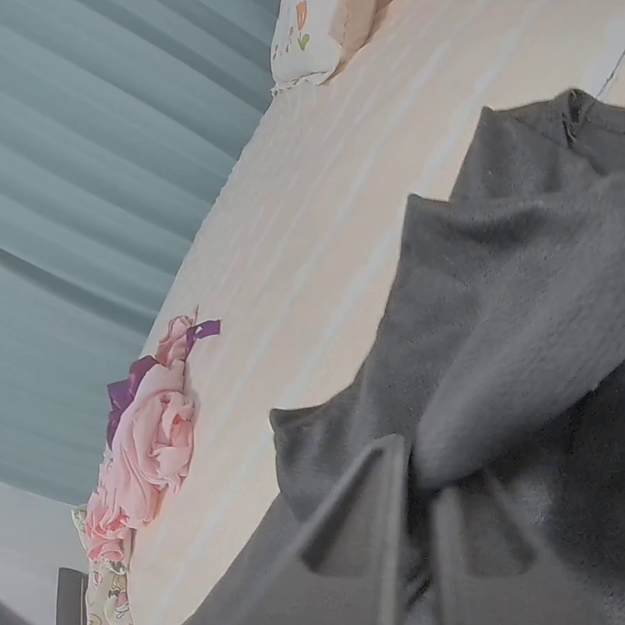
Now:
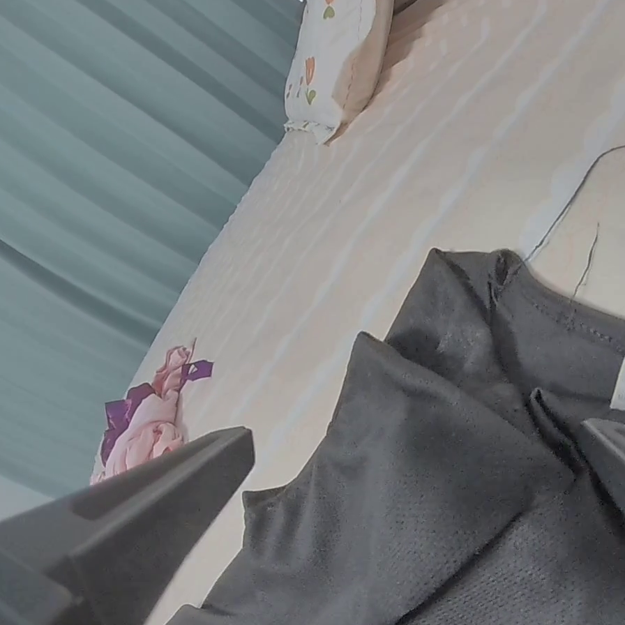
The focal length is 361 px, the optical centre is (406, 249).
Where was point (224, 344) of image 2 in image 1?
[231, 298]
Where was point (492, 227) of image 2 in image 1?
[547, 82]
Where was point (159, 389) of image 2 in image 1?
[163, 360]
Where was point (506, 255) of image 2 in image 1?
[577, 93]
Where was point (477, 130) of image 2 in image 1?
[504, 18]
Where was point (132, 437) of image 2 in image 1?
[138, 408]
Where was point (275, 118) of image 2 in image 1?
[260, 89]
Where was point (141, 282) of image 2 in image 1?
[137, 269]
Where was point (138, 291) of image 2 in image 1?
[132, 280]
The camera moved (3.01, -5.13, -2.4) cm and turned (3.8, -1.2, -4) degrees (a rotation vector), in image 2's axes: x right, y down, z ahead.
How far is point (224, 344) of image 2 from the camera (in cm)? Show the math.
In image 1: (231, 298)
Lens distortion: too large to triangulate
Depth ≈ 42.2 cm
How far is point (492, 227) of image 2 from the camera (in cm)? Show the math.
In image 1: (547, 82)
Lens distortion: too large to triangulate
Depth ≈ 18.1 cm
